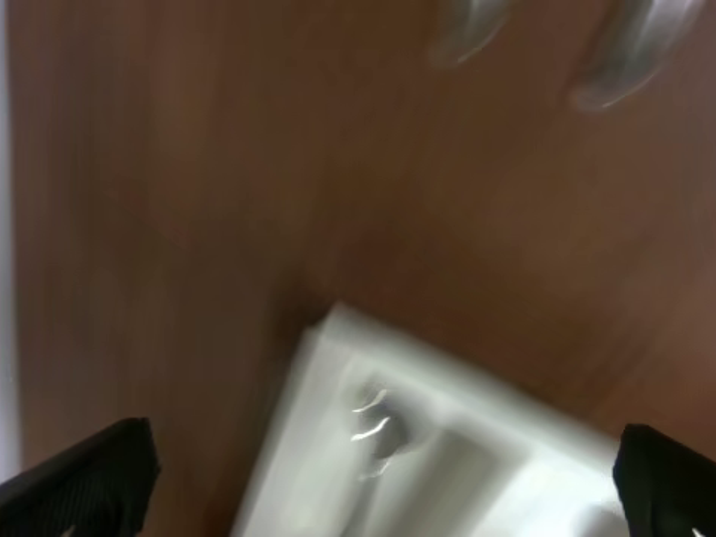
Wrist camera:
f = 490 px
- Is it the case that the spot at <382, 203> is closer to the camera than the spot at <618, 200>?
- No
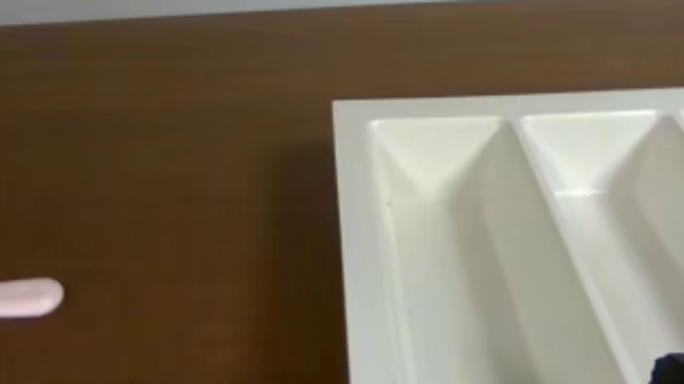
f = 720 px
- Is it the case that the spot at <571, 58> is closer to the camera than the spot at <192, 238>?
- No
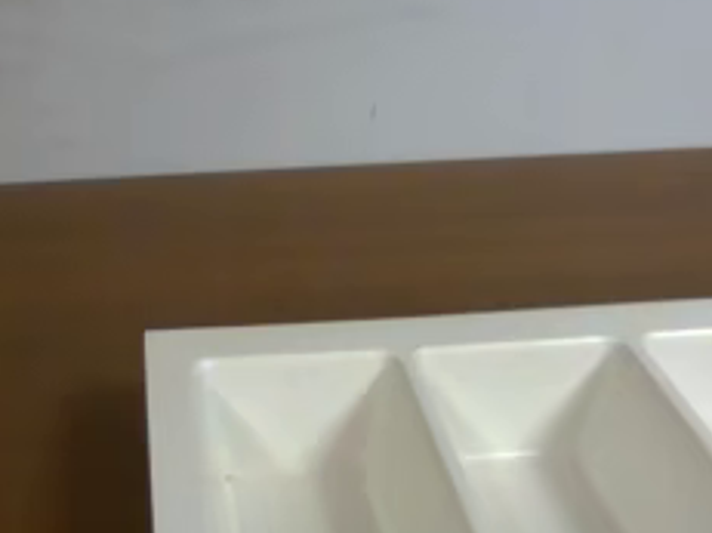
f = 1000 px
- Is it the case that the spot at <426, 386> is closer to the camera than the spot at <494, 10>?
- Yes
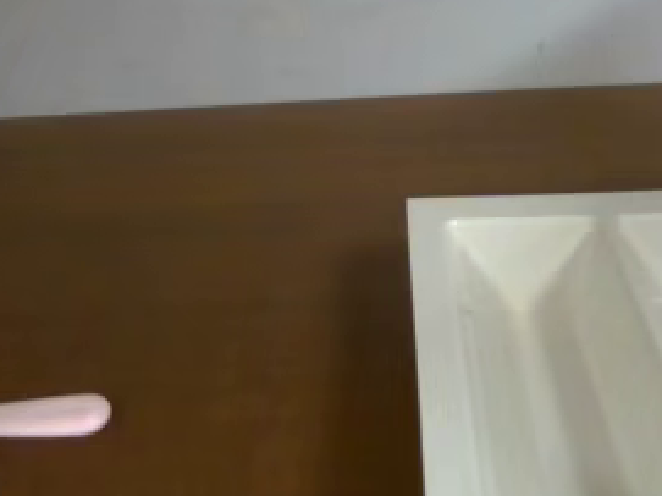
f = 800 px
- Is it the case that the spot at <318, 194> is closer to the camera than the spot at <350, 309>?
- No
